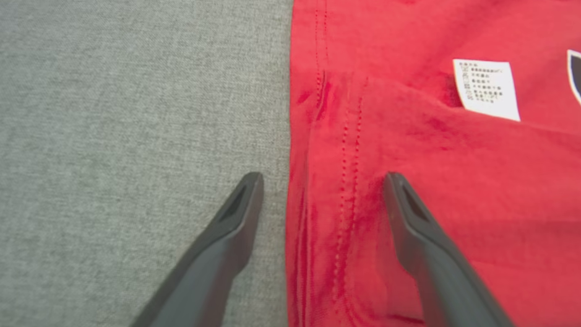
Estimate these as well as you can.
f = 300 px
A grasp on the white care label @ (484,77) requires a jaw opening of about 2.6 centimetres.
